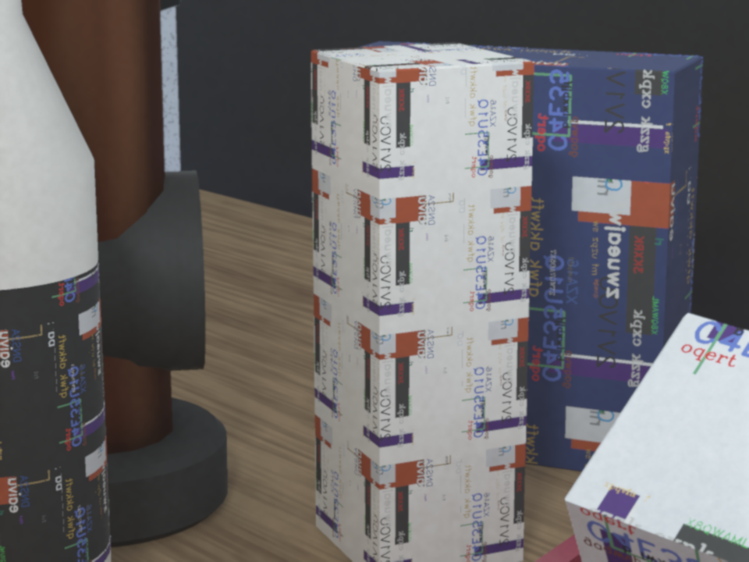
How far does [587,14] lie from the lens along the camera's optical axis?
1243mm

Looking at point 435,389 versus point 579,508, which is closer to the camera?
point 579,508

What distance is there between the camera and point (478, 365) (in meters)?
0.69

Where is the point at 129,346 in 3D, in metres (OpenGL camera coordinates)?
(-0.105, -0.028, -0.729)

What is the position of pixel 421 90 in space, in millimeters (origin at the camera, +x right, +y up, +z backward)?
(18, 72, -646)

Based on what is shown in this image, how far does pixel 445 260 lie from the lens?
668 mm

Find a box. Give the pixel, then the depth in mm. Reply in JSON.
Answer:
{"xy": [421, 300], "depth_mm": 667}

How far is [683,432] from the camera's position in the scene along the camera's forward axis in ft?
1.29

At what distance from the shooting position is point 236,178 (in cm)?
160.8

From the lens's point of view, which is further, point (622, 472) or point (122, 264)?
point (122, 264)

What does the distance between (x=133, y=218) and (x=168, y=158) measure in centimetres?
282.9

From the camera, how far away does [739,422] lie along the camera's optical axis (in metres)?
0.39

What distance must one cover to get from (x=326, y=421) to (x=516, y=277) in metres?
0.11

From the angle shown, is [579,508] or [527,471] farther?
[527,471]

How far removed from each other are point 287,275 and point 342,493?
48.2cm

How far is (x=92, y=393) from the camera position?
60.1cm

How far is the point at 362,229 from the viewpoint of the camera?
0.67 metres

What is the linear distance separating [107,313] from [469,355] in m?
0.16
